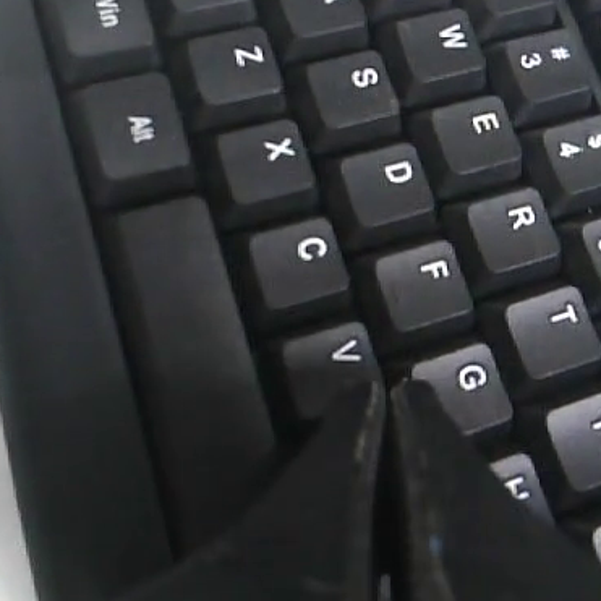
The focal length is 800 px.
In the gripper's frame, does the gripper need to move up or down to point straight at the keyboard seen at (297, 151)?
Up
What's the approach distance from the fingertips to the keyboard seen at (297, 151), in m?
Roughly 0.036 m
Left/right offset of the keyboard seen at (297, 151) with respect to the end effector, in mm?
Left by 15 mm
